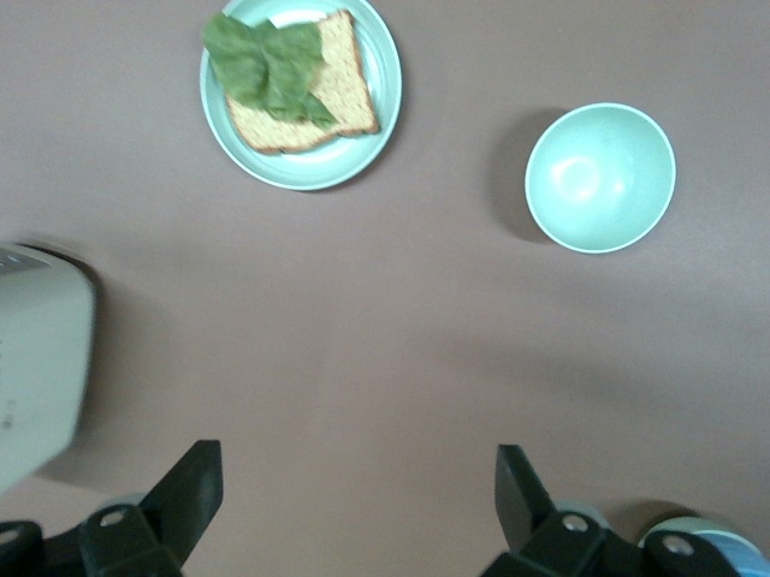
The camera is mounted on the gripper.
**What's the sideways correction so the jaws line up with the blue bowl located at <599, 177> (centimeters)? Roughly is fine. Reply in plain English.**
To line the gripper up with the blue bowl located at <599, 177>, it needs to move 22 centimeters right.

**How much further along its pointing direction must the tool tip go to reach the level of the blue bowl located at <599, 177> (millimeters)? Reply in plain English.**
Measured along the approach axis, the fingertips are short of the blue bowl located at <599, 177> by 320 millimeters.

